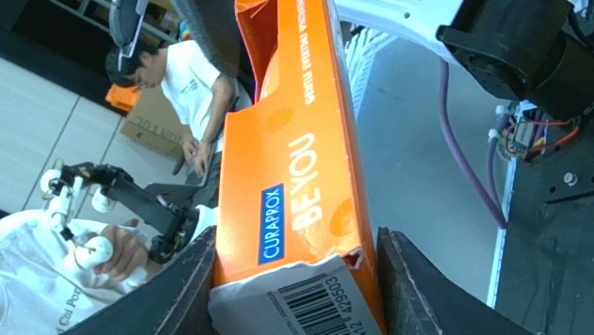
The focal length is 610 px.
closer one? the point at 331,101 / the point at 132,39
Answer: the point at 331,101
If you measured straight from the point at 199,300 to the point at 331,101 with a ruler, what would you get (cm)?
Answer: 5.6 centimeters
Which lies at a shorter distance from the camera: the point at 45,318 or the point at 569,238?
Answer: the point at 569,238
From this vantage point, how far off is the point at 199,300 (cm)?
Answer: 10.2 centimeters
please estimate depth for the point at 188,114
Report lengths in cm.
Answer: 269.2 centimeters
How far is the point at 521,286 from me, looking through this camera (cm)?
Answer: 50.5 centimeters
